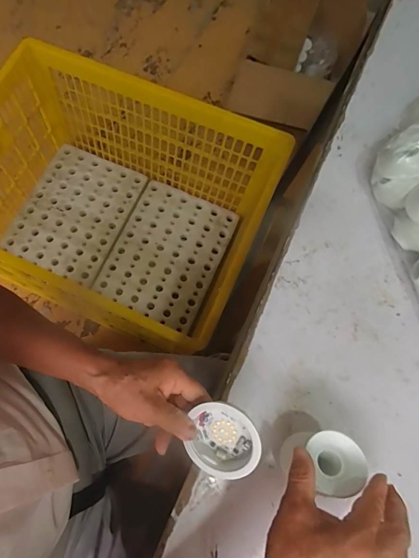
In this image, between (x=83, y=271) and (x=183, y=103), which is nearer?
(x=183, y=103)

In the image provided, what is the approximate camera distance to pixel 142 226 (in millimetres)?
1262

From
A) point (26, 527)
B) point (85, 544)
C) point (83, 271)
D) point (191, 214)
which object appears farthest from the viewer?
point (191, 214)

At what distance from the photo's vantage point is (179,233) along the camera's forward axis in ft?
4.16

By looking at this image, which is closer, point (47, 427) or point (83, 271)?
point (47, 427)

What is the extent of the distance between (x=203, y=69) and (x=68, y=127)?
679mm

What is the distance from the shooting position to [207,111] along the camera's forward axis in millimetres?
982

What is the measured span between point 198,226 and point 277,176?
12.60 inches

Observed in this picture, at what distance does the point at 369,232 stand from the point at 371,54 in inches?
12.24

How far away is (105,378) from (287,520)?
0.19 meters

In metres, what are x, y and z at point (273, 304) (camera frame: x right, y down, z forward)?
(0.076, 0.035, 0.458)

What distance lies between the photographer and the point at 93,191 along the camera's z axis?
126.7cm

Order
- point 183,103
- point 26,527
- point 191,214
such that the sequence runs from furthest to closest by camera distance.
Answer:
point 191,214 → point 183,103 → point 26,527

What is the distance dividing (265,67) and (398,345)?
1.22 meters

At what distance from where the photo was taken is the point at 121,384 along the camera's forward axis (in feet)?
0.98

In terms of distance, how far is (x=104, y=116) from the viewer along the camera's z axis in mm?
1142

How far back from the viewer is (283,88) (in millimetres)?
1419

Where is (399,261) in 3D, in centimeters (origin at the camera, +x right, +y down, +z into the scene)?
(24.1, -2.0, 50.4)

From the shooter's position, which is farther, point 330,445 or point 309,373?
point 309,373

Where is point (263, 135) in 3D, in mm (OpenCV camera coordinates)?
(129, -385, 992)

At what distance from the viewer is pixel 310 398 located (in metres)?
0.42

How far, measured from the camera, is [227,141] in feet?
3.41

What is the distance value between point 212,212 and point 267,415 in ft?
3.25
